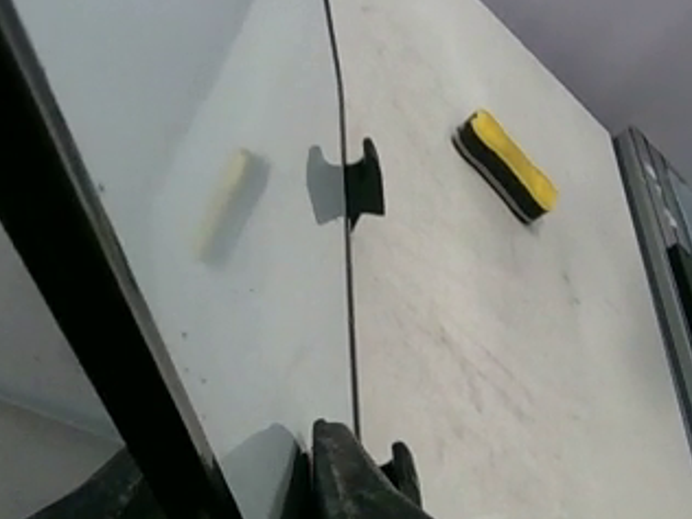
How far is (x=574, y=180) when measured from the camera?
66.6 centimetres

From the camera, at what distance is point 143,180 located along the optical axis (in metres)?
0.076

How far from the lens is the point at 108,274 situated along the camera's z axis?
6.1cm

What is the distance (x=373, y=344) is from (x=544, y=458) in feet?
0.348

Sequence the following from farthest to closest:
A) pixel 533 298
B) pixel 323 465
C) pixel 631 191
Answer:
pixel 631 191
pixel 533 298
pixel 323 465

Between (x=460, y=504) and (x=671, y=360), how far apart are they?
1.107 ft

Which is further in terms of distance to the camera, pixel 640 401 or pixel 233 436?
pixel 640 401

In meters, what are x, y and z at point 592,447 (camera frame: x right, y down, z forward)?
(0.120, 0.093, 0.425)

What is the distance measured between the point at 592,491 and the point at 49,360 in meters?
0.276

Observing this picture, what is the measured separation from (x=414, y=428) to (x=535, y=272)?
0.668 ft

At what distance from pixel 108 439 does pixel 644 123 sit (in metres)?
0.796

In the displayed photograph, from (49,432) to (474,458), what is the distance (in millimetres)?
188

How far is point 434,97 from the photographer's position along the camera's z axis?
0.548 m

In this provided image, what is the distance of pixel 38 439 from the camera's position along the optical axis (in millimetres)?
200

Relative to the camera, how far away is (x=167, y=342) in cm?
7.2

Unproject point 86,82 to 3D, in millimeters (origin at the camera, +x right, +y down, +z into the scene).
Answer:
(-20, -13, 65)

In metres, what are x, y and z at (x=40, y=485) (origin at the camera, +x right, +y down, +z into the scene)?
(-0.072, 0.053, 0.193)

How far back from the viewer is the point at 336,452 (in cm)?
12.3

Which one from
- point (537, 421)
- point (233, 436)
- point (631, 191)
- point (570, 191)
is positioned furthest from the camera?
point (631, 191)

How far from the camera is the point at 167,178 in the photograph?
0.085m

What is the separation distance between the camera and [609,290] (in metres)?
0.578

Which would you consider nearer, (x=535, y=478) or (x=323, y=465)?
(x=323, y=465)

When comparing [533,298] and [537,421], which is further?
[533,298]
